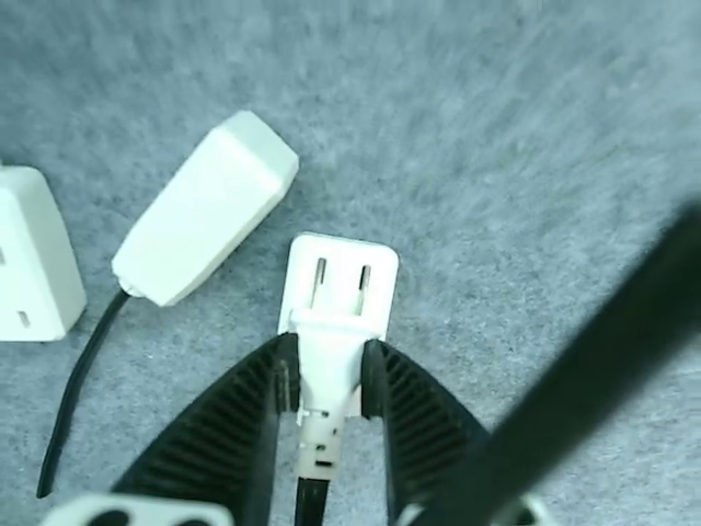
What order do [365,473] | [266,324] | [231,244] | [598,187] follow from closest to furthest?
[231,244] < [598,187] < [266,324] < [365,473]

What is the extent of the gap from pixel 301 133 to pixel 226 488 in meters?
0.09

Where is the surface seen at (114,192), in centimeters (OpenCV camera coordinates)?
(-7.1, -2.1, 14.4)

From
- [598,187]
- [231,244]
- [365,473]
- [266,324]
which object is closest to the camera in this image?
[231,244]

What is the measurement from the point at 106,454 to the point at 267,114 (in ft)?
0.50

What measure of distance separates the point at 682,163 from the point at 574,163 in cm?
3.0

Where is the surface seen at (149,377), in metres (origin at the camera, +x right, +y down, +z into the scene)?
(-0.075, 0.041, 0.177)

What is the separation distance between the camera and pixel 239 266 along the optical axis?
0.15 metres

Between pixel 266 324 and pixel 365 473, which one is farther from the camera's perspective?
pixel 365 473

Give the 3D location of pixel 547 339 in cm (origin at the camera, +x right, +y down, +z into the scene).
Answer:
(6.2, 2.5, 16.6)

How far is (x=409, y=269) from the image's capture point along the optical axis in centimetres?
15.4

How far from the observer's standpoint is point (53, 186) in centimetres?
14.3

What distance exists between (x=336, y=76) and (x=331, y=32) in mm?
10

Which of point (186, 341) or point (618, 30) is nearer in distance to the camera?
point (618, 30)

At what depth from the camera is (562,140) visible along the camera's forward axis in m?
0.13

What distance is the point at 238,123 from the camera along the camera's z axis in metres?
0.12

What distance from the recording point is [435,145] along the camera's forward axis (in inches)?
5.31

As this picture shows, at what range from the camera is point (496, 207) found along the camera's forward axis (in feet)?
0.47

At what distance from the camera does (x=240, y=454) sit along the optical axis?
88mm

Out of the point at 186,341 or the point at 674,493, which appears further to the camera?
the point at 674,493

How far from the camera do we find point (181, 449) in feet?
0.29

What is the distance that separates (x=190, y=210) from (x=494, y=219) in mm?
85

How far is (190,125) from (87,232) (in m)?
0.05
